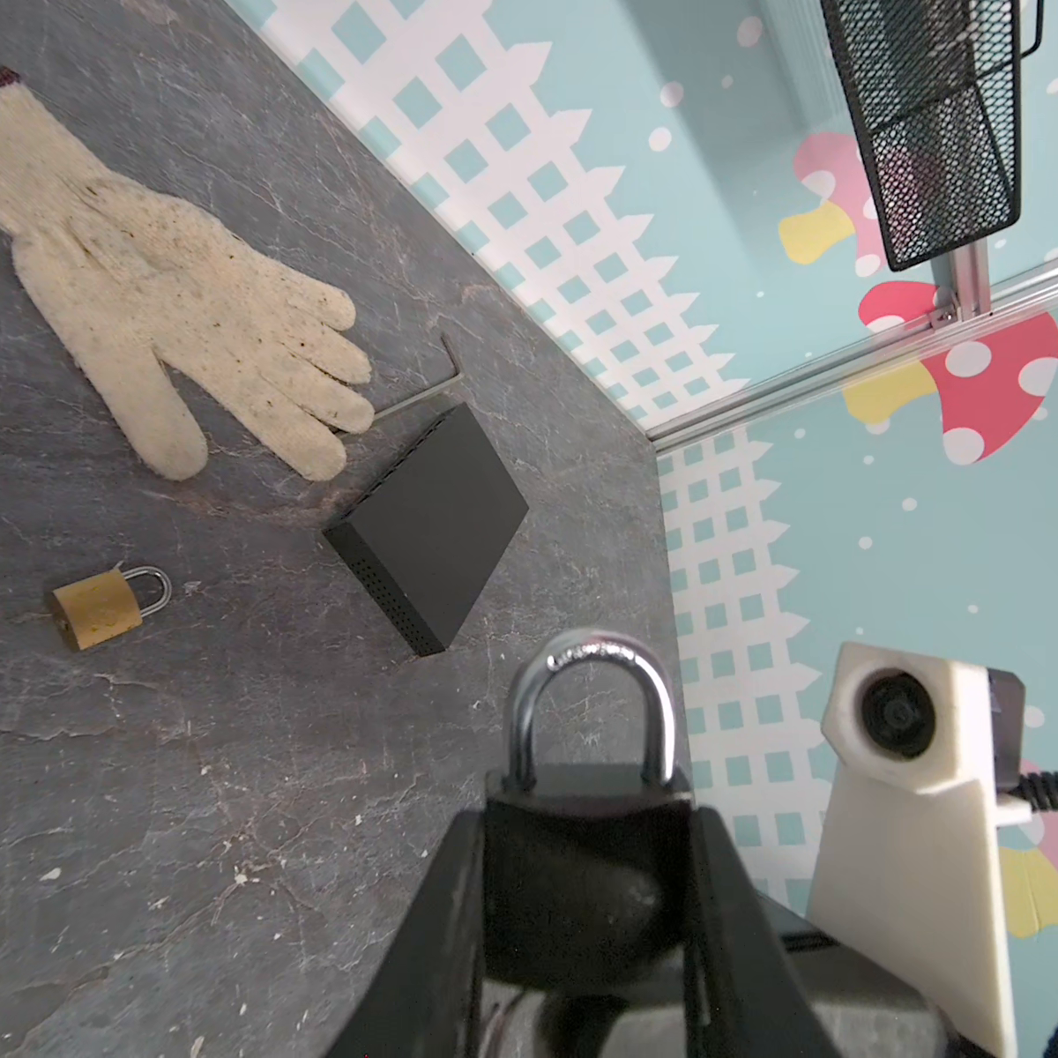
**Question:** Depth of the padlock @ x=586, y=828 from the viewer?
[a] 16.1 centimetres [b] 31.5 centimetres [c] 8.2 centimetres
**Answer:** c

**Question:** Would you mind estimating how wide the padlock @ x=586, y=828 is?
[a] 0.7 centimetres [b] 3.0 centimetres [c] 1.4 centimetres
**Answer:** b

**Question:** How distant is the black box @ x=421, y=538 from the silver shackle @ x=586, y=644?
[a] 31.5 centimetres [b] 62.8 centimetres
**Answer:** a

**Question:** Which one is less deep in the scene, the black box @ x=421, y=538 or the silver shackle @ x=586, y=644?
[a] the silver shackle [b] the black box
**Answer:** a

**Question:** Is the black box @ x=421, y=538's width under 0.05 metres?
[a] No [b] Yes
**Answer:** a

